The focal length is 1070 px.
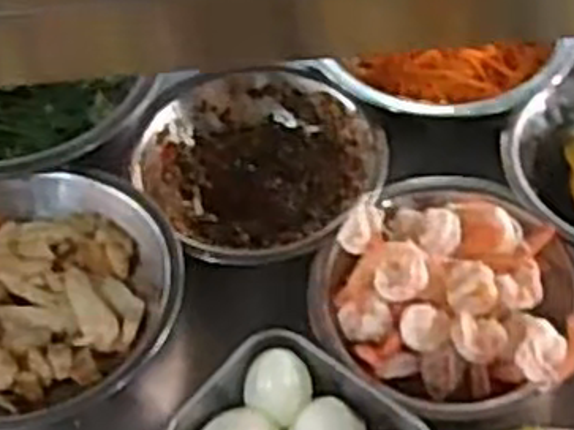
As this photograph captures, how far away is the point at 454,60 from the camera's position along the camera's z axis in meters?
0.761

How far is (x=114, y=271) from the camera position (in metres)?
0.699

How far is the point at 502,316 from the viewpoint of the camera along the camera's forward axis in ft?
2.096

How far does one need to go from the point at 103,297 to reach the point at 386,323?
0.594 ft

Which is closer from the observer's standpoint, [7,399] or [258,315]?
[7,399]

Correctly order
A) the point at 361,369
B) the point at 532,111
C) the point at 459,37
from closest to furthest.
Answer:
the point at 361,369 < the point at 532,111 < the point at 459,37

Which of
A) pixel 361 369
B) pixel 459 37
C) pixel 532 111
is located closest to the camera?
pixel 361 369

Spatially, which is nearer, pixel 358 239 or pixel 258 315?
pixel 358 239

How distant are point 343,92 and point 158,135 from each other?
0.129 meters

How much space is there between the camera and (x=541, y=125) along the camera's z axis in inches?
28.49

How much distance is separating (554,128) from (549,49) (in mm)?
74

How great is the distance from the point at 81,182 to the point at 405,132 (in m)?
0.228

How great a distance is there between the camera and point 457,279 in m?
0.633

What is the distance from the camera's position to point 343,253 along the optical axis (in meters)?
0.668

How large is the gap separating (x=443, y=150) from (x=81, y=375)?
298mm

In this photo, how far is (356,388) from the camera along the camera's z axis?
0.622m

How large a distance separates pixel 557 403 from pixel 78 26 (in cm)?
42.1

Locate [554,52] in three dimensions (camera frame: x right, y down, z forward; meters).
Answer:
(0.193, -0.118, 0.760)

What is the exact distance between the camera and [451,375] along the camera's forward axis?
2.070ft

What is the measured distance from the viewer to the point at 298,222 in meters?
0.736

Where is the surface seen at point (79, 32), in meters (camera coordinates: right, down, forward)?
(-0.144, -0.128, 0.778)

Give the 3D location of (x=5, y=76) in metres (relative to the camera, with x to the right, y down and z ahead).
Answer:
(-0.195, -0.096, 0.780)

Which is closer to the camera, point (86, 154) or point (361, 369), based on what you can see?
point (361, 369)
